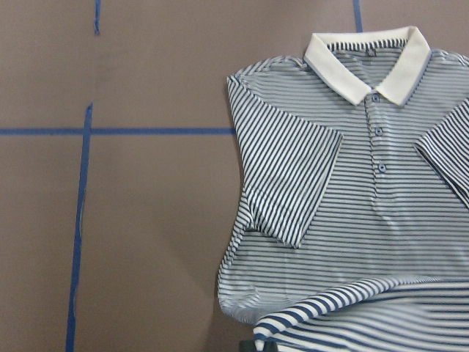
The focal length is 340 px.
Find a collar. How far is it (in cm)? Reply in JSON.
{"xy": [398, 86], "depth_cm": 50.1}
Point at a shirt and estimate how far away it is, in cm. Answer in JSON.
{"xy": [346, 258], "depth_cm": 44.3}
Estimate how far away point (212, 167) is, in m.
0.466
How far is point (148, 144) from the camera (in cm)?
47.0
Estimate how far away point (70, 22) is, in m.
0.507
